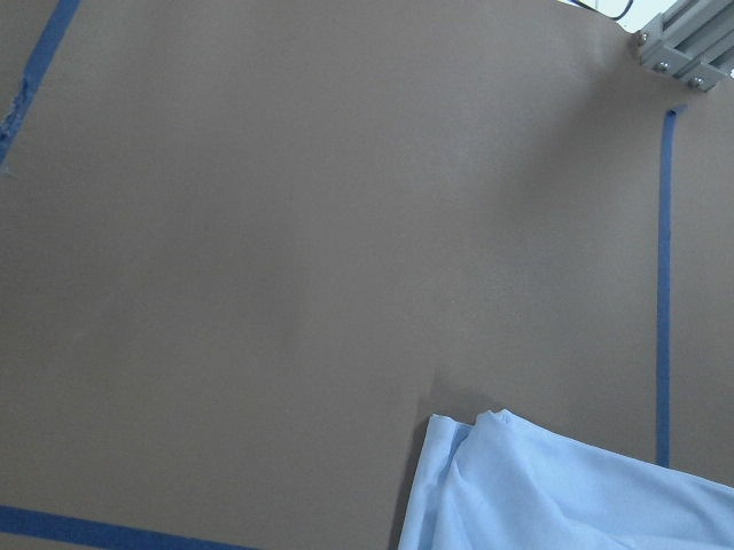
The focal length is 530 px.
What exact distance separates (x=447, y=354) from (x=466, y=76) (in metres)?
0.189

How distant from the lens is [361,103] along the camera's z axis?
1.078 ft

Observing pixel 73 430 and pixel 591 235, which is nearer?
pixel 73 430

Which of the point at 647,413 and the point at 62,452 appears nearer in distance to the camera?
the point at 62,452

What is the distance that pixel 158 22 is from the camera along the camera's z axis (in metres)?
0.304

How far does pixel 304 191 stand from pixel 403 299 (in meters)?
0.083

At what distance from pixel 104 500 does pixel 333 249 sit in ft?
0.534

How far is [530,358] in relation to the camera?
0.316 meters

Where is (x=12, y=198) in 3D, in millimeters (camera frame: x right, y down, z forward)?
(-172, -38, 257)

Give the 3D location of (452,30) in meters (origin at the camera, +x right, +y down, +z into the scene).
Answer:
(0.058, -0.170, 0.365)

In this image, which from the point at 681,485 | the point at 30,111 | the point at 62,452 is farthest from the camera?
the point at 681,485

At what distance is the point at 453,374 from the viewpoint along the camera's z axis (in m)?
0.299

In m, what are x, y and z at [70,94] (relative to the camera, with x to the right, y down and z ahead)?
(-0.155, -0.096, 0.278)

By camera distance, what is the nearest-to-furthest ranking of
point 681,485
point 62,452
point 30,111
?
point 62,452, point 30,111, point 681,485

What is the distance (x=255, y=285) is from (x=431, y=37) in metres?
0.210

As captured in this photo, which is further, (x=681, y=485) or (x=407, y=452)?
(x=681, y=485)

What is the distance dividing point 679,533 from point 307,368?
24.0cm

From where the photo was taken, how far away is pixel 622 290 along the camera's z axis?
349 millimetres

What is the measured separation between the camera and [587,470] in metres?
0.305

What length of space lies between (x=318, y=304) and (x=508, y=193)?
0.147 m

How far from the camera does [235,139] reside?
0.298 m

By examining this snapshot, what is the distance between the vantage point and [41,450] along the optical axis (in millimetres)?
233

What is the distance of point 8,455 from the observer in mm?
229
